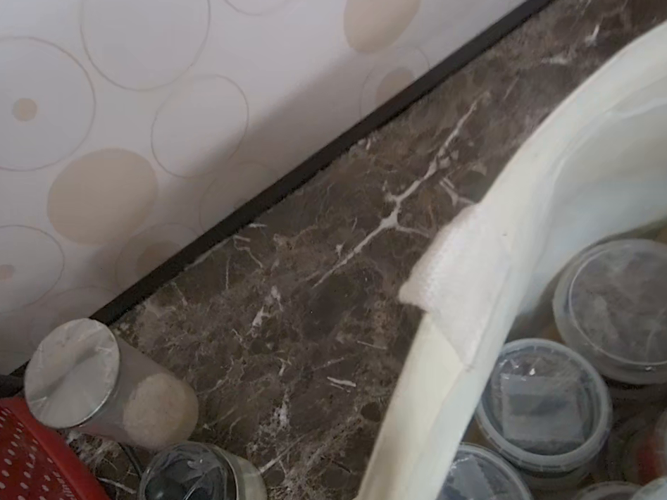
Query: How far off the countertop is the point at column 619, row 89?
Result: It's 0.264 m up.
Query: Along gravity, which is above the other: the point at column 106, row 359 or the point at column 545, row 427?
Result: It's the point at column 106, row 359.
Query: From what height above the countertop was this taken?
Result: It's 0.425 m up.
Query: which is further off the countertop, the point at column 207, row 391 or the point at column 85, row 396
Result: The point at column 85, row 396 is higher.
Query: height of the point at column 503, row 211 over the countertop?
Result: It's 0.276 m up.
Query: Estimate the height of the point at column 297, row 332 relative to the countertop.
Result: It's 0.000 m up.
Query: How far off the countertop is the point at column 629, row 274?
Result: Its height is 0.134 m.
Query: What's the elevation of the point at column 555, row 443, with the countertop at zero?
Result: It's 0.128 m up.
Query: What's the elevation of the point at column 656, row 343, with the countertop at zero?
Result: Its height is 0.133 m.
